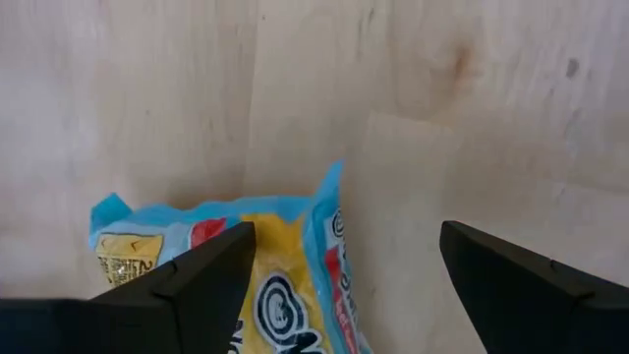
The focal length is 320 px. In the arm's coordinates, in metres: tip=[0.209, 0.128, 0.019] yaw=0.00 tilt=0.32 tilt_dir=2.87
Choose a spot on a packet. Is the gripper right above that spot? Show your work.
Packet: at (298, 319)
Going straight down, the gripper lands at: (347, 232)
Error right in the picture ≈ -0.010 m
Error up in the picture ≈ -0.021 m
Picture right, in the arm's axes = (cos(yaw), sin(yaw)) = (cos(0.00), sin(0.00)) = (1.000, 0.000)
Picture up, in the arm's axes = (-sin(yaw), cos(yaw)) = (0.000, 1.000)
Move = error right × picture right + error up × picture up = -0.010 × (1.000, 0.000) + (-0.021) × (0.000, 1.000) = (-0.010, -0.021) m
New position = tip + move = (0.209, 0.128) + (-0.010, -0.021) = (0.199, 0.107) m
Distance to move = √((-0.010)² + (-0.021)²) = 0.023 m
Lined up (within 0.02 m)? 0.023 ≥ 0.02, so no
